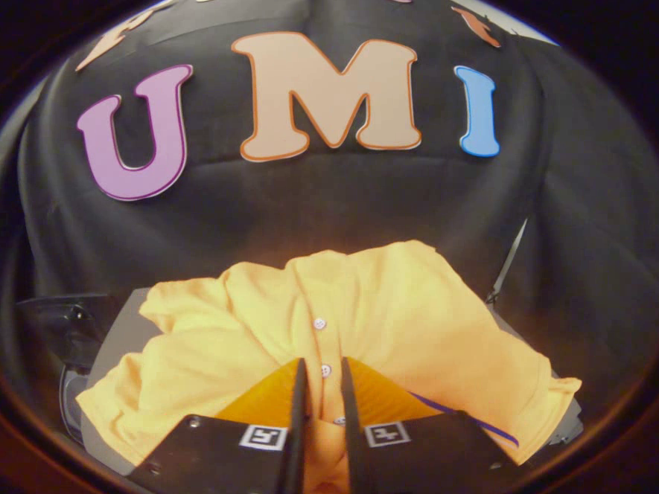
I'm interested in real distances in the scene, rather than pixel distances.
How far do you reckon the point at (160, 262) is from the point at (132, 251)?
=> 8.1 cm.
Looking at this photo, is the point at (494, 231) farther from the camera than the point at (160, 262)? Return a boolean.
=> True
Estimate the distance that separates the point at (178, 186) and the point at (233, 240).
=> 17.1 cm.
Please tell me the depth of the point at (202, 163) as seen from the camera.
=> 37.0 cm.
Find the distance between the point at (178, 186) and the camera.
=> 38.3 cm.
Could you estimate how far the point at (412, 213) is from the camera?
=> 50.8 cm.
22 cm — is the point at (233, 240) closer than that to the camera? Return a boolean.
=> False
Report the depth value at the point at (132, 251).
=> 42.3 cm.
